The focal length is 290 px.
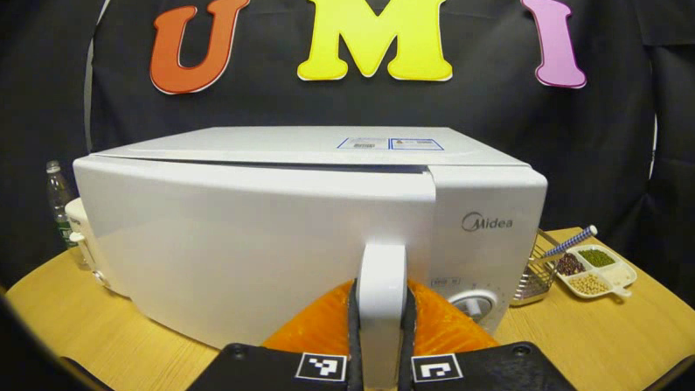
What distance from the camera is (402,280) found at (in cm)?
12.1

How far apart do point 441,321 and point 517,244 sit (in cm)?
7.3

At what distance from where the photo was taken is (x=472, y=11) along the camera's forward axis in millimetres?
484

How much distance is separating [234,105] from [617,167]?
3.266ft

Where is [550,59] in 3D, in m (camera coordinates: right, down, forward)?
(0.497, -0.373, 0.475)

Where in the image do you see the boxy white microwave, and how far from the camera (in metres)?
(249, 237), 0.159 metres

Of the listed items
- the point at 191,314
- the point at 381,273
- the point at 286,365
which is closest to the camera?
the point at 286,365

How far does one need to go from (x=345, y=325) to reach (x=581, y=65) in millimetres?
812

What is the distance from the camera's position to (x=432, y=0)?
486 millimetres

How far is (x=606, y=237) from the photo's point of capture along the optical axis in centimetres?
53.8

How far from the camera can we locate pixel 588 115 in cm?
47.7

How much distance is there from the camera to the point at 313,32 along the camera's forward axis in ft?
1.753

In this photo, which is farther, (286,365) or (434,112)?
(434,112)

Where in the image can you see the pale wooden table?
[92,333]

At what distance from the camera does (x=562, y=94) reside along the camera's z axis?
498 mm

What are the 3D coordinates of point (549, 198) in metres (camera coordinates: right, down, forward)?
(0.500, 0.024, 0.567)

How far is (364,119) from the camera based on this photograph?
0.591 metres

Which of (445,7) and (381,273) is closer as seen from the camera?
(381,273)

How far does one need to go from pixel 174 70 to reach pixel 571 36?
41.54 inches
